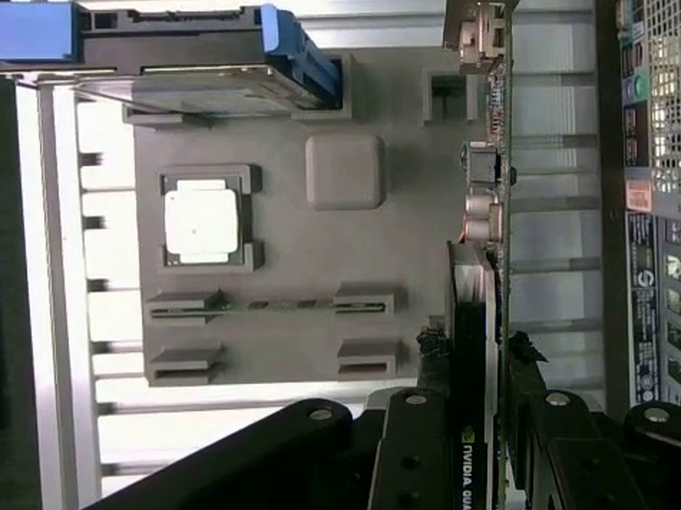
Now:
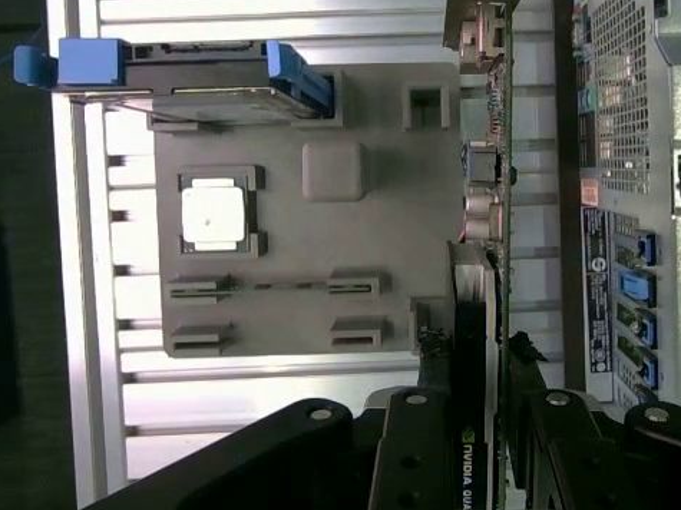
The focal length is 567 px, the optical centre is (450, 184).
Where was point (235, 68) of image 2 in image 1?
[222, 40]
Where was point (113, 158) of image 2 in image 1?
[87, 156]
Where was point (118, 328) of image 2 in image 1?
[92, 352]
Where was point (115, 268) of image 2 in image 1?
[89, 283]
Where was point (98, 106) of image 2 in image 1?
[69, 96]
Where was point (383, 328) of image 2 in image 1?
[398, 353]
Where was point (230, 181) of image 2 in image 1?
[221, 182]
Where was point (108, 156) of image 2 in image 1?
[81, 154]
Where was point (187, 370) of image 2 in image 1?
[171, 401]
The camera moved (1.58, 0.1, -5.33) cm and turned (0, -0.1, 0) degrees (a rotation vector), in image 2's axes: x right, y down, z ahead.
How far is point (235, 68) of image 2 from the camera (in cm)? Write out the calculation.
Match in image 1: (222, 40)
Lens distortion: small
With the camera's turn undone = (222, 40) rotated by (0, 0.1, 0) degrees = (223, 40)
Disparity in y = 40 - 68 = -28 px
Pixels from centre = 40 - 184 = -144 px
Depth = (focal length * move down - pixels from centre * move ahead) / disparity = (567 * 0.1 - (-144) * (-5.33)) / (-28) = (56.7 - 767.52) / (-28) = -710.82 / (-28) = 25.4 cm
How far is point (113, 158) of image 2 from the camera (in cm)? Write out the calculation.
Match in image 1: (87, 156)
Lens distortion: small
With the camera's turn undone = (87, 156) rotated by (0, 0.1, 0) degrees = (88, 156)
Disparity in x = 88 - 113 = -25 px
Pixels from centre = 88 - 450 = -362 px
Depth = (focal length * move right - pixels from centre * move ahead) / disparity = (567 * 1.58 - (-362) * (-5.33)) / (-25) = (895.86 - 1929.46) / (-25) = -1033.6 / (-25) = 41.3 cm
